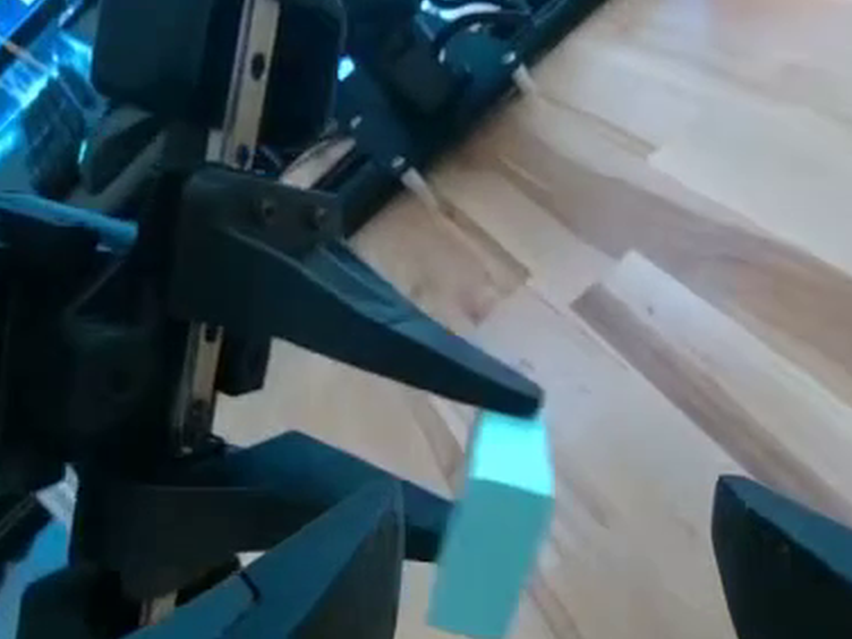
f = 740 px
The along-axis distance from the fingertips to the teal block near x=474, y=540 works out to 10 mm.
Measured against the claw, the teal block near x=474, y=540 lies left.
